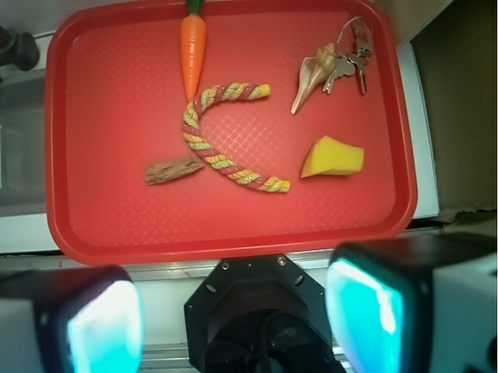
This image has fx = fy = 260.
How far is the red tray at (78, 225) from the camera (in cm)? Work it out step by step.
True span ≈ 40.1 cm
Opposite edges: (45, 138), (405, 113)
Apparent span = √((405 - 45)² + (138 - 113)²) = 361 px
Depth = focal length × true span / apparent span = 260 × 40.1 / 361 = 28.9 cm
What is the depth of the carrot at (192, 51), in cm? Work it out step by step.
True span ≈ 2.6 cm
Opposite edges: (180, 51), (204, 51)
Apparent span = 204 - 180 = 24 px
Depth = focal length × true span / apparent span = 260 × 2.6 / 24 = 28.2 cm
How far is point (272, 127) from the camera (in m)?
0.283
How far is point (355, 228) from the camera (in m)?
0.278
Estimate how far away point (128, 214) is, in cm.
27.5
